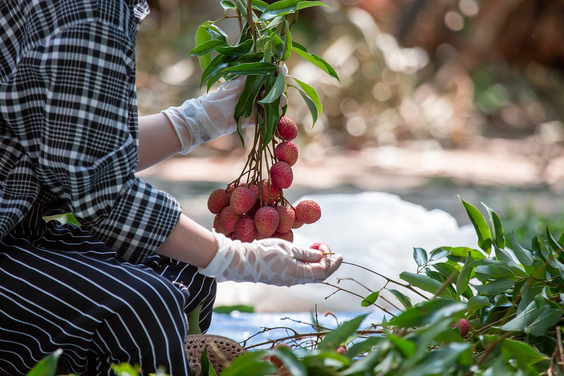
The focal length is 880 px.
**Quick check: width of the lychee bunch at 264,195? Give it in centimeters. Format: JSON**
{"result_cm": 14}

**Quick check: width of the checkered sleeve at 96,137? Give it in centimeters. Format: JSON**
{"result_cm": 14}

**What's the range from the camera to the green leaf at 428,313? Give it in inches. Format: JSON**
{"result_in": 39}

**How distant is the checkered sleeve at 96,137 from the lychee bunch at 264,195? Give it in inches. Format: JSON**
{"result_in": 13}

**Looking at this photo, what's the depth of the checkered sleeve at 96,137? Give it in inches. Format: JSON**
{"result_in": 48}

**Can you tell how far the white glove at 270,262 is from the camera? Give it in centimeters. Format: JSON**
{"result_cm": 138}

